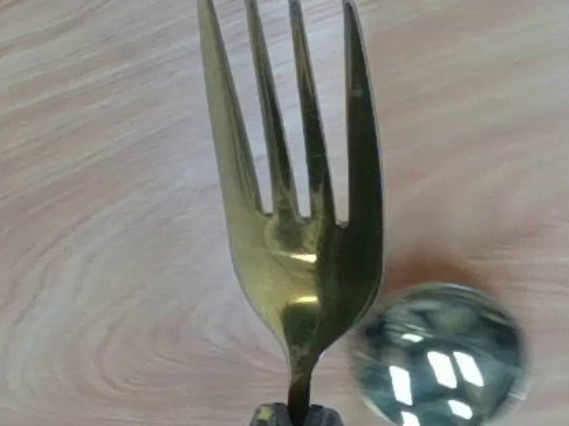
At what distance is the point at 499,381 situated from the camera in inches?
7.85

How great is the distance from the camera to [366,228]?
141 mm

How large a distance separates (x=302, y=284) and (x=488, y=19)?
0.082 metres

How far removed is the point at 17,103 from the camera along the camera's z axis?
21.4 centimetres

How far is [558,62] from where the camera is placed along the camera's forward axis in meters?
0.190

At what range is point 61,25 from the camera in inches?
8.13

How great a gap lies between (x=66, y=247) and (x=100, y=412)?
0.153ft

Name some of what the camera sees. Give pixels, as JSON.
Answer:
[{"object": "fork", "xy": [283, 202]}]

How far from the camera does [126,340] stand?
227 millimetres

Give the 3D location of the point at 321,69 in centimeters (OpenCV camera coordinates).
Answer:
(0.8, -3.1, 19.9)

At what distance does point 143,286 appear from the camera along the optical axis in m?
0.222

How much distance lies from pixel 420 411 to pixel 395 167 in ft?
0.186

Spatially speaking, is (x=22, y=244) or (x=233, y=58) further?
(x=22, y=244)

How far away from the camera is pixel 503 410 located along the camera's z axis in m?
0.203

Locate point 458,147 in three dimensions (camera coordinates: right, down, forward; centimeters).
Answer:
(3.9, -1.4, 19.9)

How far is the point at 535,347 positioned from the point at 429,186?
0.047m

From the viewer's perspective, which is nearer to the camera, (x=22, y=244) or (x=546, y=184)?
(x=546, y=184)
